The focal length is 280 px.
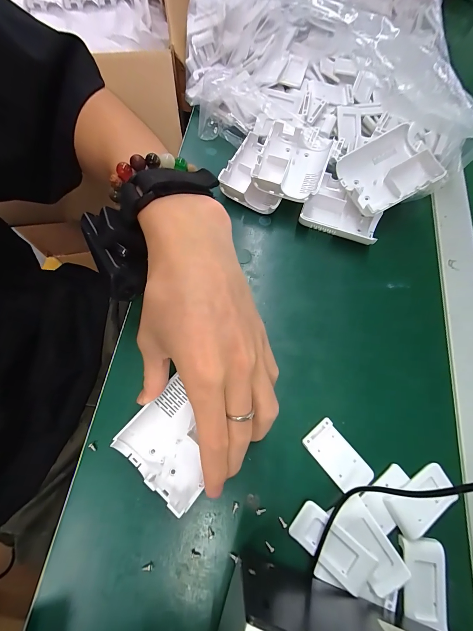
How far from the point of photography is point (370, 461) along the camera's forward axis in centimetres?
22.0

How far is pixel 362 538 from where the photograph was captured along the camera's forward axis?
19.5 centimetres

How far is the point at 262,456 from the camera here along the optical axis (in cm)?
22.2

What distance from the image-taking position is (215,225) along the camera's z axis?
6.71 inches

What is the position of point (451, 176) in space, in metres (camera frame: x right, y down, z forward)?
(0.240, -0.154, 0.312)

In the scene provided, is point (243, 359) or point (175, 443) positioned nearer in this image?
point (243, 359)

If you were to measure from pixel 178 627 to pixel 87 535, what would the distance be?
85 millimetres

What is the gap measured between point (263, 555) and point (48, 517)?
0.28 metres

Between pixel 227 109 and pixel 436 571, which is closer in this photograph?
pixel 436 571

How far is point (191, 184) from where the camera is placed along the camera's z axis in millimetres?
177

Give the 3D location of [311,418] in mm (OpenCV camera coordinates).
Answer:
(62, 85, 232)

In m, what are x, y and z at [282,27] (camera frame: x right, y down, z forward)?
(0.060, -0.375, 0.366)

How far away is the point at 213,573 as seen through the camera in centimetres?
19.4

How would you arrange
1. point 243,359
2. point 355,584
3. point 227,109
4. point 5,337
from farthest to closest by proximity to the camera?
point 227,109 → point 5,337 → point 355,584 → point 243,359

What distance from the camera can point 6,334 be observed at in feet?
0.86

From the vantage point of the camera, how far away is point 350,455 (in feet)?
0.72

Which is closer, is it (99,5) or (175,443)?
(175,443)

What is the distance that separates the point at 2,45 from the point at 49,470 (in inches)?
14.99

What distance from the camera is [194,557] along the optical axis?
19.6cm

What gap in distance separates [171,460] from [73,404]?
20.1 cm

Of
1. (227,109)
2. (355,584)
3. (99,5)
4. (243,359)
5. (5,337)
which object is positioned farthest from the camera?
(99,5)

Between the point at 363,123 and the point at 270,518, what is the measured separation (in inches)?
16.81

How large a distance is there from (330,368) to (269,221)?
6.45 inches
